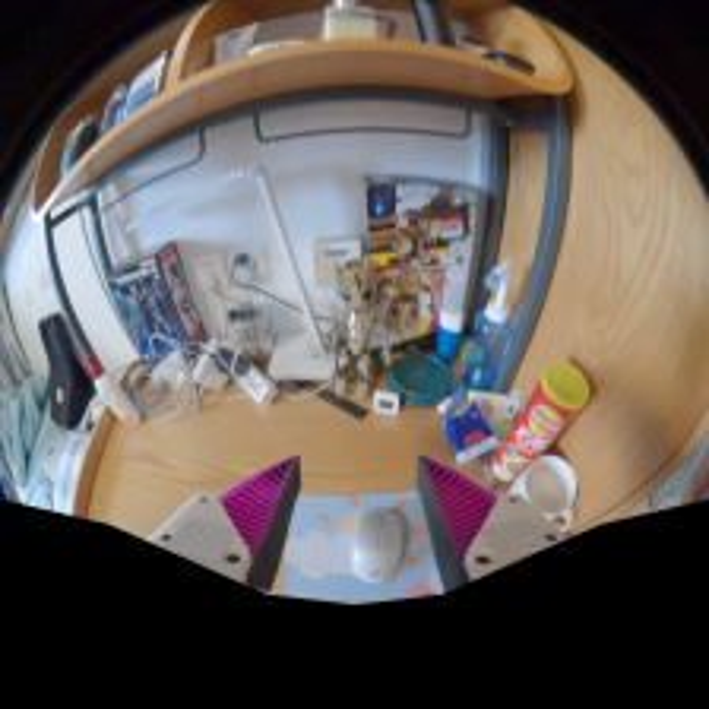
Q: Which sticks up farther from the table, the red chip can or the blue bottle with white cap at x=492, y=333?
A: the blue bottle with white cap
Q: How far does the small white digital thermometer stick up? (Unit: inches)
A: 1.7 inches
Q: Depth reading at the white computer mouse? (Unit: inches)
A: 10.6 inches
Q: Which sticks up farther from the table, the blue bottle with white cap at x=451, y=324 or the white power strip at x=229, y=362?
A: the blue bottle with white cap
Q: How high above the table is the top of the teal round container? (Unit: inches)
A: 1.4 inches
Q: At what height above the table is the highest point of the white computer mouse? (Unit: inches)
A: 2.1 inches
